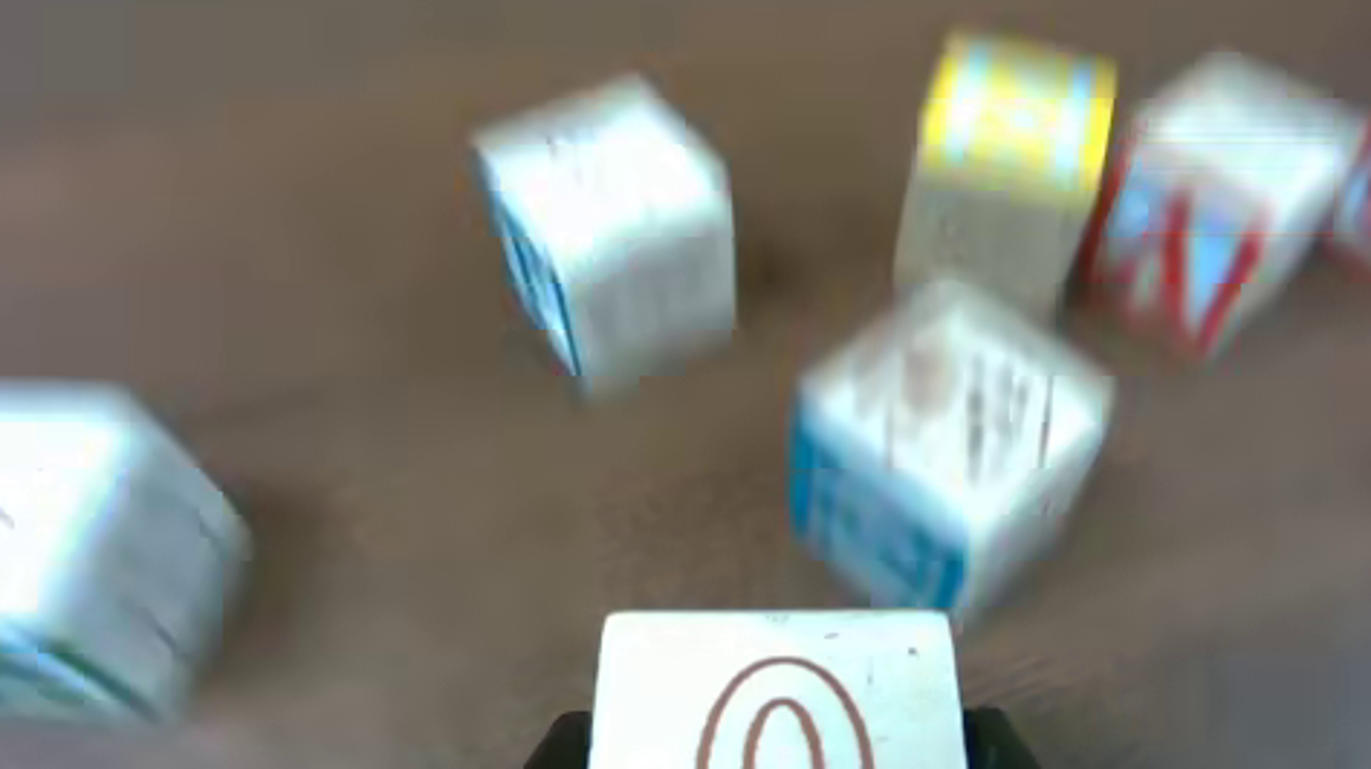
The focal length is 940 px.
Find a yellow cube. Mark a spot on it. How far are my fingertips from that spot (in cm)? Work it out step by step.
Where the fingertips would meet: pixel (770, 768), depth ≈ 9.5 cm
Yellow cube: pixel (1013, 148), depth ≈ 14.7 cm
Ahead = object depth - fingertip depth = 14.7 - 9.5 = 5.2 cm
Right of the fingertips ≈ 3.8 cm
Down from the fingertips ≈ -7.9 cm
Distance = sqrt(ahead^2 + right^2 + down^2) = sqrt(5.2^2 + 3.8^2 + (-7.9)^2) = 10.2 cm
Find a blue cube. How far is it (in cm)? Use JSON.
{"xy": [953, 449], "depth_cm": 11.6}
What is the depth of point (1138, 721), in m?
0.129
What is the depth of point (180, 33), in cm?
18.7
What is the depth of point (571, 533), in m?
0.144
